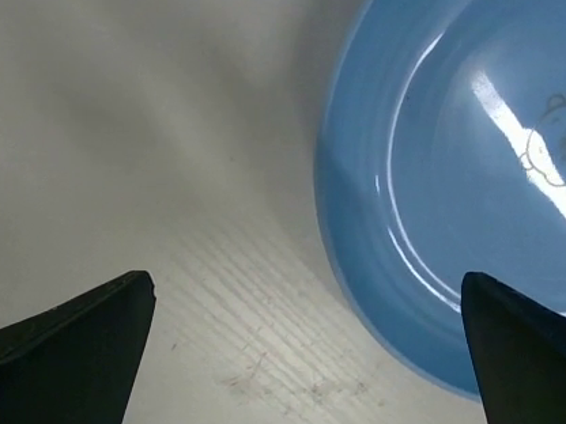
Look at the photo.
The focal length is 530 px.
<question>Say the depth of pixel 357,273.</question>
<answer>Somewhere near 19.5 centimeters.</answer>
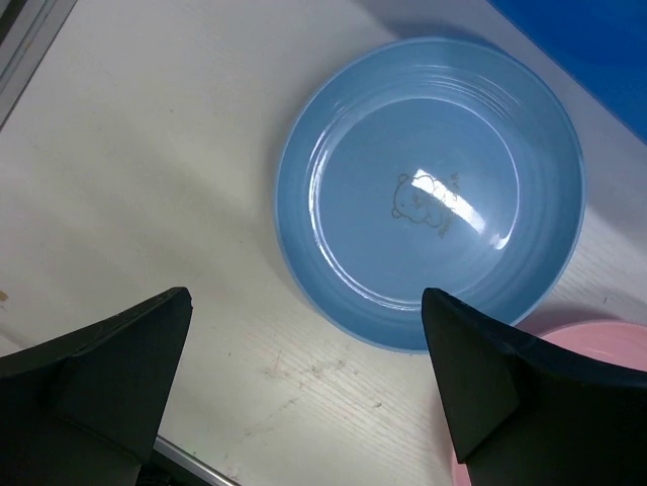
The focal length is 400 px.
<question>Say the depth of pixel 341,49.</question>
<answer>Somewhere near 25.9 centimeters.</answer>
